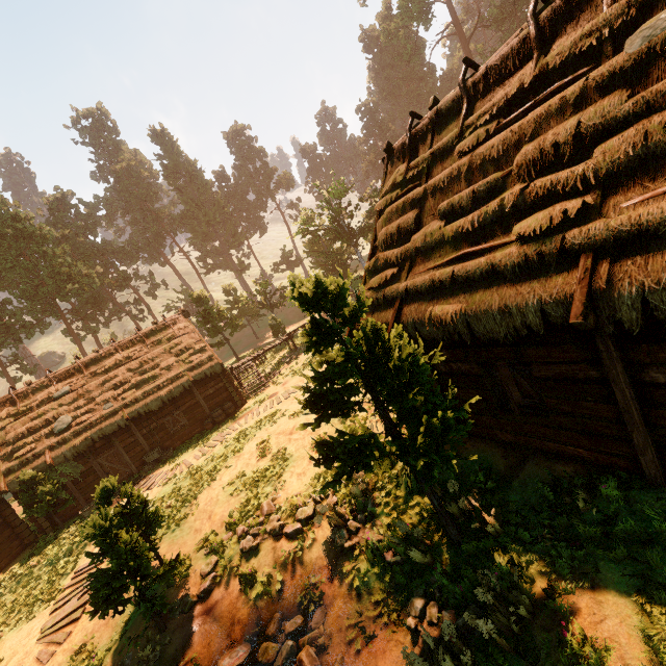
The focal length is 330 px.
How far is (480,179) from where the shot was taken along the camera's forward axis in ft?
22.5

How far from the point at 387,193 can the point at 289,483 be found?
10349 millimetres

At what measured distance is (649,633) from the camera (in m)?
4.11

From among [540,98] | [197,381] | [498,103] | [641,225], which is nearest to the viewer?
[641,225]

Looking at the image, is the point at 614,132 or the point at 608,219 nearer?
the point at 608,219

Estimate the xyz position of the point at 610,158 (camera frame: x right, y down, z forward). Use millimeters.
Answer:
(3806, -2392, 4570)

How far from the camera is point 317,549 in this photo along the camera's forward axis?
29.8 ft

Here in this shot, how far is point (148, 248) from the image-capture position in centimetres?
5206

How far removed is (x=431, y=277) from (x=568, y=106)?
347cm

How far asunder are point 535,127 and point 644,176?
2.29 meters

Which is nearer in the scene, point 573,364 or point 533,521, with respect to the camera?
point 573,364

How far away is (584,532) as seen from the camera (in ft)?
18.1

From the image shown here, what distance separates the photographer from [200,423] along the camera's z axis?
864 inches

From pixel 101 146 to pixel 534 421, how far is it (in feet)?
240

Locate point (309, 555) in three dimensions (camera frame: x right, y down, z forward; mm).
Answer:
(-639, 6067, 9094)

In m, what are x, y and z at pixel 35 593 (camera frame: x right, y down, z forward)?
(-11.68, 10.25, 13.09)

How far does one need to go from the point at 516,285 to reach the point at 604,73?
10.7 feet

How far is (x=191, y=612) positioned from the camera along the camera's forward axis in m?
9.12

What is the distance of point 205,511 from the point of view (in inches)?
504

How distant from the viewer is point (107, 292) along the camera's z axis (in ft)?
155

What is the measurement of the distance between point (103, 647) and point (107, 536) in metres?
4.27

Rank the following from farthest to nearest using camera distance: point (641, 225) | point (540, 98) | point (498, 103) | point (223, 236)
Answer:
point (223, 236) > point (498, 103) > point (540, 98) > point (641, 225)
